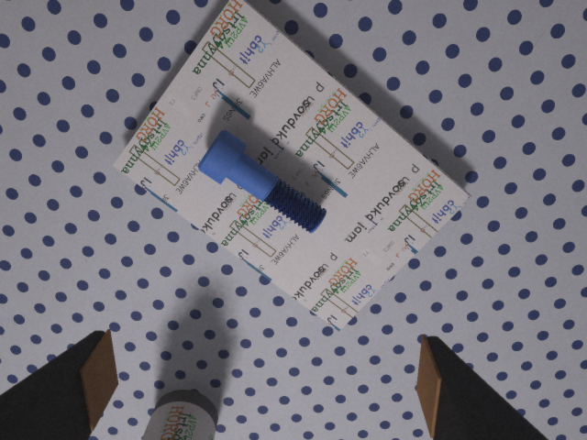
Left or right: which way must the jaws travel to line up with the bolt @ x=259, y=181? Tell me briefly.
The bolt @ x=259, y=181 is positioned to the gripper's left.
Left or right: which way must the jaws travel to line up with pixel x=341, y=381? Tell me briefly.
Pixel x=341, y=381 is positioned to the gripper's right.
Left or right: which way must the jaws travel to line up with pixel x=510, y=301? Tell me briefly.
Pixel x=510, y=301 is positioned to the gripper's right.
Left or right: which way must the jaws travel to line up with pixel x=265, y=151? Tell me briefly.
Pixel x=265, y=151 is positioned to the gripper's left.
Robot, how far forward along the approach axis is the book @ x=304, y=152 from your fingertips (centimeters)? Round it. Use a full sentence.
Moving straight along its axis, the tool tip reaches the level of the book @ x=304, y=152 after 22 cm.
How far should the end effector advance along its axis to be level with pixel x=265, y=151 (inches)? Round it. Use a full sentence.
Looking down the gripper's axis, the fingertips are behind pixel x=265, y=151 by 9 in.
